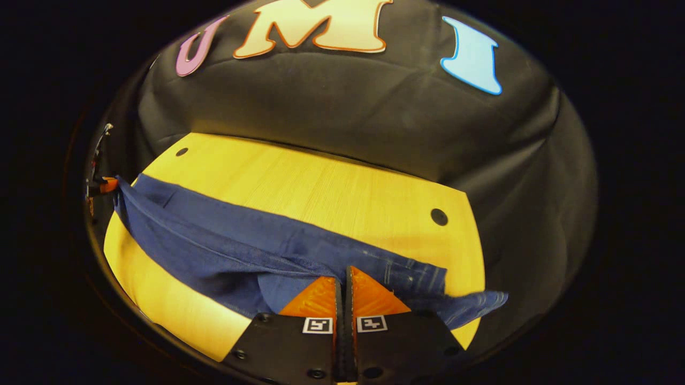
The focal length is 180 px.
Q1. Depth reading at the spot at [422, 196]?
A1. 36.7 cm or so.

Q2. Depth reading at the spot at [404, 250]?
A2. 26.0 cm or so.

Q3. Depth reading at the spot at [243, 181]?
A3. 30.4 cm or so.

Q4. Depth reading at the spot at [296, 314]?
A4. 7.3 cm or so.

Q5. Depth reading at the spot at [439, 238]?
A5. 28.8 cm or so.

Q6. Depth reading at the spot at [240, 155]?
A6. 35.3 cm or so.

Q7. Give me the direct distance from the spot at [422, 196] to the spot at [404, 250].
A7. Somewhere around 16.9 cm.

